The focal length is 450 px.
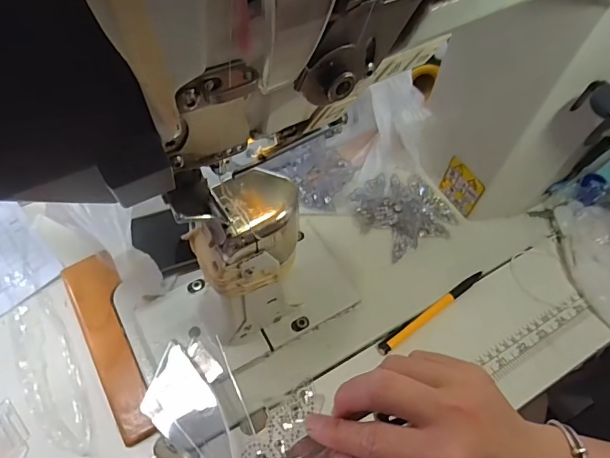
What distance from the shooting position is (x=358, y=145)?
543mm

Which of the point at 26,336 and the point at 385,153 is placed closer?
the point at 26,336

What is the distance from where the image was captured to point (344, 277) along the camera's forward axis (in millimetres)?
465

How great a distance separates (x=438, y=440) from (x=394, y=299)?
23.5 cm

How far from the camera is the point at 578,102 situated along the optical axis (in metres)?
0.355

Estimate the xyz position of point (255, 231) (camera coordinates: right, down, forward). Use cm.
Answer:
(-3.2, 0.2, 28.9)

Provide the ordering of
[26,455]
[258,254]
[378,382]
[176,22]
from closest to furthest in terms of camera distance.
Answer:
[176,22]
[378,382]
[258,254]
[26,455]

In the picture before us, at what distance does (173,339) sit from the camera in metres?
0.419

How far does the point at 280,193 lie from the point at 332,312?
0.184 metres

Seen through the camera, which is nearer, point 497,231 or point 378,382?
point 378,382

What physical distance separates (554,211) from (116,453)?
496mm

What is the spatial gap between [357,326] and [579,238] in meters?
0.246

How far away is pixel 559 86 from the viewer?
0.342 metres

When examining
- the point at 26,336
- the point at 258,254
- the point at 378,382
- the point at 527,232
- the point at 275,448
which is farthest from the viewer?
the point at 527,232

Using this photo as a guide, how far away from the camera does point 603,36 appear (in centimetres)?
30.1

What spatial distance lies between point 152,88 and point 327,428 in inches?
7.81

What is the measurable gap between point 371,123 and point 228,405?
35.0 cm

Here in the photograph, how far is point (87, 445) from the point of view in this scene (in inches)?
15.20

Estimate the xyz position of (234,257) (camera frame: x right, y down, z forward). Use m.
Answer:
(-0.046, 0.019, 0.297)

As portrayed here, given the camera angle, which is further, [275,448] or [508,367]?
[508,367]

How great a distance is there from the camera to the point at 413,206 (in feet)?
1.616

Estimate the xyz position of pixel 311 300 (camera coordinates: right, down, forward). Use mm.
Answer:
(6, 71, 449)

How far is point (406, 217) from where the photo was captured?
0.481 metres
